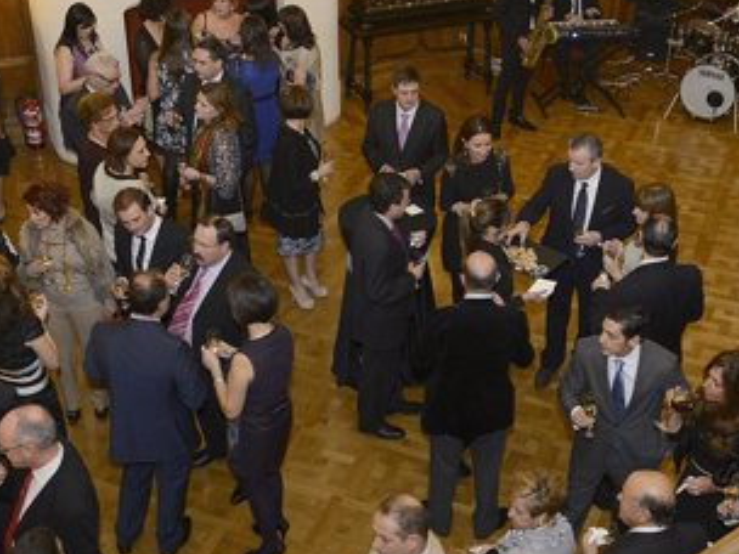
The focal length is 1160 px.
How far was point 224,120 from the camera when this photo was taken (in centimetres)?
673

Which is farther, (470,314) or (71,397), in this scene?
(71,397)

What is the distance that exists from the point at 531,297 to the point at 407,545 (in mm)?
2380

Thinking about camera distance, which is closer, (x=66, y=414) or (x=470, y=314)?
(x=470, y=314)

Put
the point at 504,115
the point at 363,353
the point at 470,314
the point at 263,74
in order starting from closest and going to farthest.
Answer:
the point at 470,314, the point at 363,353, the point at 263,74, the point at 504,115

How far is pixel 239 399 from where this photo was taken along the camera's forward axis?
499cm

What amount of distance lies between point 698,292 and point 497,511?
4.76ft

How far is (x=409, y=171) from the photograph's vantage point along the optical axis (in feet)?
22.9

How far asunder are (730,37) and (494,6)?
87.5 inches

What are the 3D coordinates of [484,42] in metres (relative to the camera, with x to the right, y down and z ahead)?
(1.13, -2.29, 11.56)

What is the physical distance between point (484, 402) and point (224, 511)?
1.62m

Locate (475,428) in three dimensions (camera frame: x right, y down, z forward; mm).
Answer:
(486, 700, 5287)

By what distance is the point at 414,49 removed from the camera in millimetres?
11976

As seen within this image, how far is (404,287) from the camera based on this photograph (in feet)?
19.3

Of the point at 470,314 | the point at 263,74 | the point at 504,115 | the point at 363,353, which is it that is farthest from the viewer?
the point at 504,115

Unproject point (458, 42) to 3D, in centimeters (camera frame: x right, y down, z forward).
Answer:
(91, -240, 1214)

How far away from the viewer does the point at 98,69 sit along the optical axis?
7.08 meters

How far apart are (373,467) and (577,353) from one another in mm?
1620

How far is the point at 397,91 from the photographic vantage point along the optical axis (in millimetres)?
6919

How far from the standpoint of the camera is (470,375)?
202 inches

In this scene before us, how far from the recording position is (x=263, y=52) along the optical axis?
7.53 metres

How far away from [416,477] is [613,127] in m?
5.34

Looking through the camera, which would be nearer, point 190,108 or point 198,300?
point 198,300
